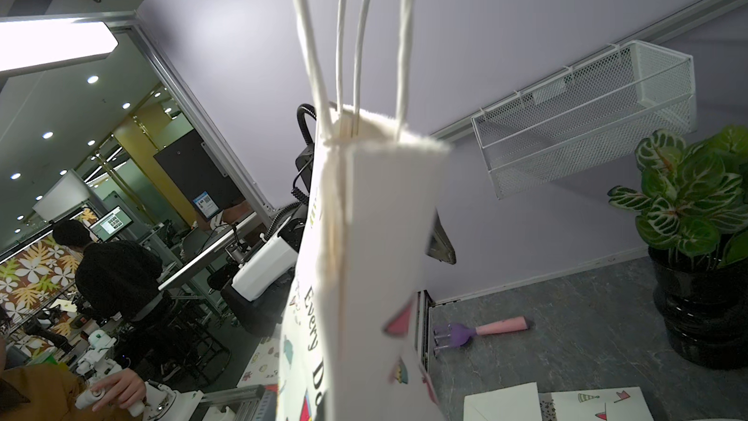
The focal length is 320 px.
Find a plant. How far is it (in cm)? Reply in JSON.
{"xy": [709, 203], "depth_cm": 35.6}
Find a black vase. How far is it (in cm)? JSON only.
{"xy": [709, 306], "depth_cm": 42.1}
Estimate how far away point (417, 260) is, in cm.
6.2
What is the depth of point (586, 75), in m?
0.544
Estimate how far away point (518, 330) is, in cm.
66.5
